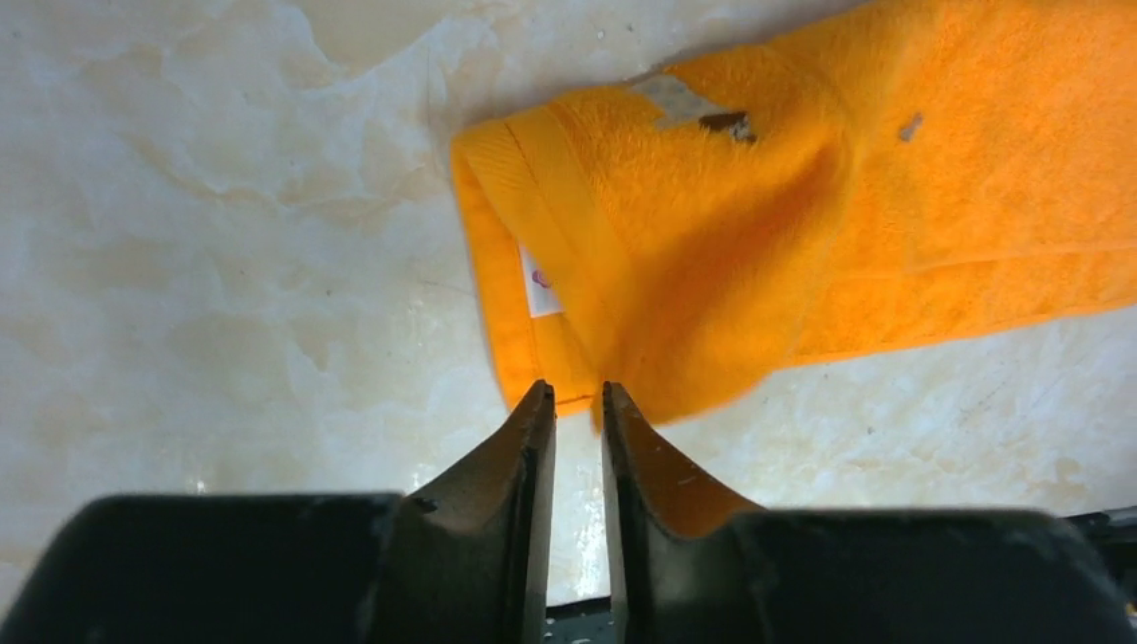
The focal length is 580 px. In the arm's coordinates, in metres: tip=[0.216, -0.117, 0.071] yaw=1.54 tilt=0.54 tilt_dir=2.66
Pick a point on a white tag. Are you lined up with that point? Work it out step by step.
White tag: at (538, 289)
Where the gripper would land: (535, 314)
Offset right in the image ~ 0.001 m
Offset up in the image ~ 0.009 m
Image right, in the arm's axes = (cos(yaw), sin(yaw)) = (cos(1.54), sin(1.54)) = (0.031, 1.000)
Image up, in the arm's axes = (-sin(yaw), cos(yaw)) = (-1.000, 0.031)
Move = offset right * image right + offset up * image up = 0.001 * (0.031, 1.000) + 0.009 * (-1.000, 0.031) = (-0.009, 0.001) m
Goal = tip + move = (0.216, -0.117) + (-0.009, 0.001) = (0.207, -0.116) m
Length of the move = sqrt((-0.009)**2 + 0.001**2) = 0.009 m
Lined up (within 0.02 m)? 0.009 < 0.02, so yes
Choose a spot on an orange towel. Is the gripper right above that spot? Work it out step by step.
Orange towel: at (846, 193)
Where the gripper would land: (535, 314)
Offset right in the image ~ 0.095 m
Offset up in the image ~ 0.043 m
Image right, in the arm's axes = (cos(yaw), sin(yaw)) = (cos(1.54), sin(1.54)) = (0.031, 1.000)
Image up, in the arm's axes = (-sin(yaw), cos(yaw)) = (-1.000, 0.031)
Move = offset right * image right + offset up * image up = 0.095 * (0.031, 1.000) + 0.043 * (-1.000, 0.031) = (-0.040, 0.096) m
Goal = tip + move = (0.216, -0.117) + (-0.040, 0.096) = (0.176, -0.021) m
Length of the move = sqrt((-0.040)**2 + 0.096**2) = 0.104 m
Lined up (within 0.02 m)? 0.104 >= 0.02, so no
